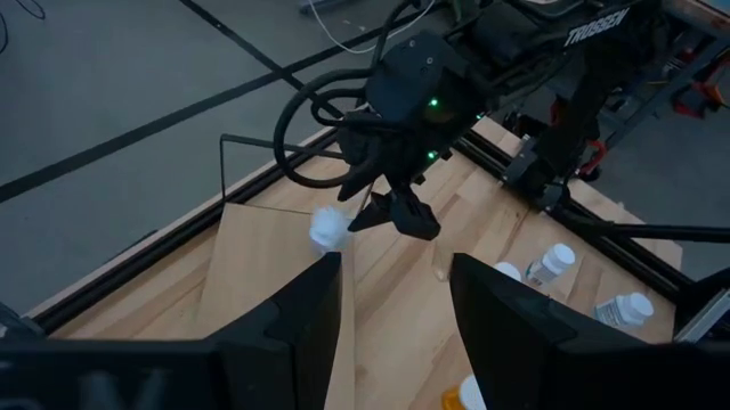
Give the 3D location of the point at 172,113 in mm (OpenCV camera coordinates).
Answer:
(-964, -472, 1817)

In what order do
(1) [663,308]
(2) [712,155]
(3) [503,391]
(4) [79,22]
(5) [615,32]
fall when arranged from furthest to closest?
(2) [712,155]
(4) [79,22]
(1) [663,308]
(5) [615,32]
(3) [503,391]

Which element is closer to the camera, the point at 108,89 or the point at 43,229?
the point at 43,229

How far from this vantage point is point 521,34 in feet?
1.030

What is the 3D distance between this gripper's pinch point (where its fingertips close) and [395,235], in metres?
0.541

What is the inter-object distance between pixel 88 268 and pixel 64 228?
20.0 cm

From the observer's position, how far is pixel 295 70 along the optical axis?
7.485 ft

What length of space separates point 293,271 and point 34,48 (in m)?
2.219

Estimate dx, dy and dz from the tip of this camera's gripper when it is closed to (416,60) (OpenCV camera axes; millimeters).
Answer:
(29, -137, 185)

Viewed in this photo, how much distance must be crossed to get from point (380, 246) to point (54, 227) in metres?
1.373

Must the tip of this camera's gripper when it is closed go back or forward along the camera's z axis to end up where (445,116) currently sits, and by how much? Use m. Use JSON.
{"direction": "forward", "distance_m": 0.221}

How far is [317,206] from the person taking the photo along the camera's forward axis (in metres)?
0.642

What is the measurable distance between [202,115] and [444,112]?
1821 millimetres

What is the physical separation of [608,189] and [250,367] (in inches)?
109.13

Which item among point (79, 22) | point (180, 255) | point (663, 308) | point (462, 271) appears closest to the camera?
point (462, 271)

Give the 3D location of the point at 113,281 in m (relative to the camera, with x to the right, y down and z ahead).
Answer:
(-0.328, 0.095, 0.473)

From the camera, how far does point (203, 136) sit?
1780 millimetres

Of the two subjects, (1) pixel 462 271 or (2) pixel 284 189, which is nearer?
(1) pixel 462 271

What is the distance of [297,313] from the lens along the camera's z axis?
0.222 feet

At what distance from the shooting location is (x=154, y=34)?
83.72 inches

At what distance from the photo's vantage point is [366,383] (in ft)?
1.609

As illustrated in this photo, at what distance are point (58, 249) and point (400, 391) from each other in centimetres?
140.4

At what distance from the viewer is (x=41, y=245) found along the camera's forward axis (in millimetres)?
1294

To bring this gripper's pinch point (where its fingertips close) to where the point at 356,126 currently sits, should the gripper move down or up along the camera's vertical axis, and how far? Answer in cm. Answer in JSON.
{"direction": "up", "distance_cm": 9.7}

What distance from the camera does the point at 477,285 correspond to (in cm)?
8.6

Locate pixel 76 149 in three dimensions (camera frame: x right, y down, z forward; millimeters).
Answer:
(-1235, -251, 1553)

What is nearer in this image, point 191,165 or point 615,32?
point 615,32
